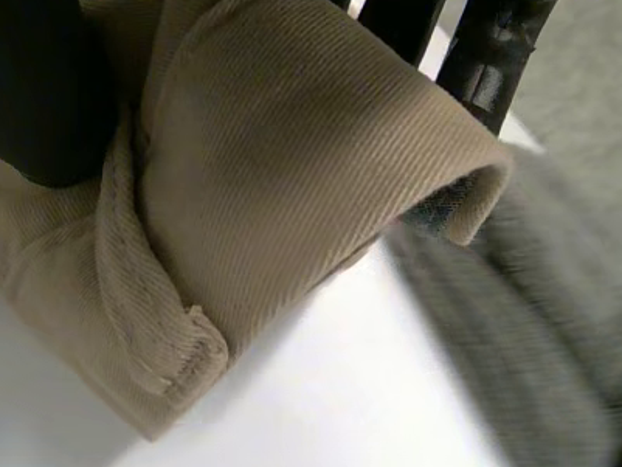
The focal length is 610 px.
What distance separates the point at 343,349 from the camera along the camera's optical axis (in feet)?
0.794

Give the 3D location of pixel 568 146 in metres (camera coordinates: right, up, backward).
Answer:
(0.273, 0.094, -0.676)

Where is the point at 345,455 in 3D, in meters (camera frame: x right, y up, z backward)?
(0.011, -0.076, -0.217)

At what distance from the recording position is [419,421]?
25.7cm

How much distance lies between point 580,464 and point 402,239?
4.57 inches

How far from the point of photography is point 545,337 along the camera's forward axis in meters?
0.270

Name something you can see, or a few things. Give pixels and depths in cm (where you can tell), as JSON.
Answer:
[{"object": "grey towel", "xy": [593, 401], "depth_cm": 27.2}, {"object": "tan cloth", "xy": [266, 140]}]

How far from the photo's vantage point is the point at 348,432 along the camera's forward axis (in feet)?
0.731

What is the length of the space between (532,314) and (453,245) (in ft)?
0.140

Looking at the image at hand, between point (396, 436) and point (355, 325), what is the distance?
4.5cm

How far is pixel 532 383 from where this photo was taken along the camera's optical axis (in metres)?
0.266

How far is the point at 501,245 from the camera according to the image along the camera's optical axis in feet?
0.895

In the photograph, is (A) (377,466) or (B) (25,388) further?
(A) (377,466)

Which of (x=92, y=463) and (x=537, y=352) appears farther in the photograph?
(x=537, y=352)

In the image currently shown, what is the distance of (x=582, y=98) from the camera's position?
25.56 inches

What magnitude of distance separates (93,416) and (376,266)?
0.161 m

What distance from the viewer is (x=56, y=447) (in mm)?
146

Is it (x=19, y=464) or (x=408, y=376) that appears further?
(x=408, y=376)
